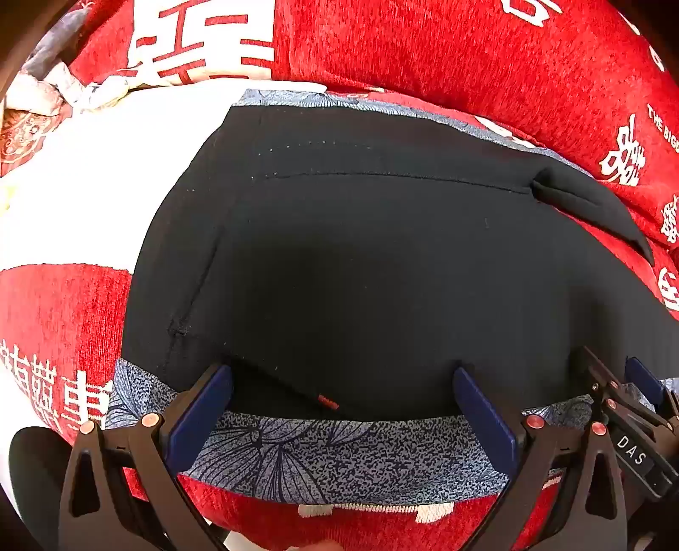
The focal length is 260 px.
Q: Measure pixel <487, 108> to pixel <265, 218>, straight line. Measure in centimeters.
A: 39.7
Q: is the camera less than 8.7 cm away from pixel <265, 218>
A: no
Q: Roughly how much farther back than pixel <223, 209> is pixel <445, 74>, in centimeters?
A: 11.6
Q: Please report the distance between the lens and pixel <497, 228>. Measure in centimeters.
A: 15.2
